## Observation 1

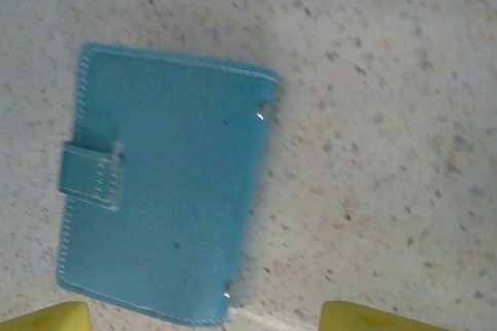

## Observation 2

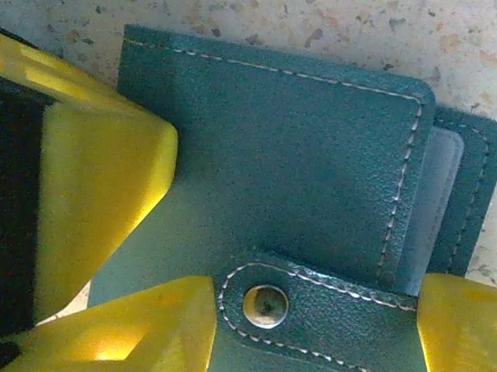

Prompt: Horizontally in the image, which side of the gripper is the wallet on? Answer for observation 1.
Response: Left.

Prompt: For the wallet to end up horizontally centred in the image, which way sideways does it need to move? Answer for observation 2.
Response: Left.

